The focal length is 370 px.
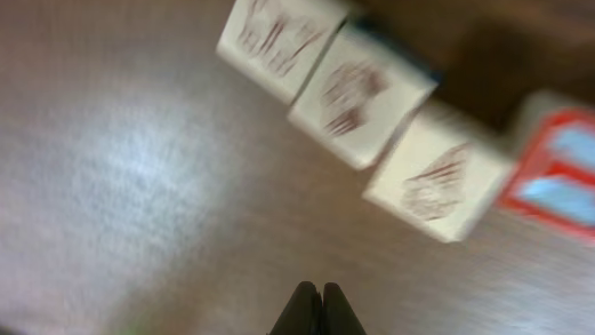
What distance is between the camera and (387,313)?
16.1 centimetres

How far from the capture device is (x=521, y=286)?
13.4 centimetres

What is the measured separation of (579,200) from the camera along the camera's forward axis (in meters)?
0.091

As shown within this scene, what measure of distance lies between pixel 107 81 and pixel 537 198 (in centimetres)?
18.0

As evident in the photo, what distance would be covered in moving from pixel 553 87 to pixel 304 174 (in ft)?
0.302

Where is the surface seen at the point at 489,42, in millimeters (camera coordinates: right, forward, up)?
(60, 113, 39)

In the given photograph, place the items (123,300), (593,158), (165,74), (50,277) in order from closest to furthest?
(593,158), (165,74), (123,300), (50,277)

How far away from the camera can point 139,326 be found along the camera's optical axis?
23.2 cm

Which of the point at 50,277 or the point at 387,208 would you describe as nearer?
the point at 387,208

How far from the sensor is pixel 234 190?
170 millimetres

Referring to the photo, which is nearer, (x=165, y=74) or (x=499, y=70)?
(x=499, y=70)

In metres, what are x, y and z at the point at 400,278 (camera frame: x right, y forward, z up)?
(0.043, 0.152, -0.046)

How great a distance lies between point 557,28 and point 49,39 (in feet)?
0.694

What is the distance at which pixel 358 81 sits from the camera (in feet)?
0.337

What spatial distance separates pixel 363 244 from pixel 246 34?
0.307ft

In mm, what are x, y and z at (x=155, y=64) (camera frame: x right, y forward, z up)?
(-61, 163, 45)

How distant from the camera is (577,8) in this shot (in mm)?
101

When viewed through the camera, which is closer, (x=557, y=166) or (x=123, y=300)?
(x=557, y=166)

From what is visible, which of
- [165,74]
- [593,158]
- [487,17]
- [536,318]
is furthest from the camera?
[165,74]

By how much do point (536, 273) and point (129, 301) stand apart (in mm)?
215

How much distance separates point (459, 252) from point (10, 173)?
0.253 metres

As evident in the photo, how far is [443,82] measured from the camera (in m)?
0.122

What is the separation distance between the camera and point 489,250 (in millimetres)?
134
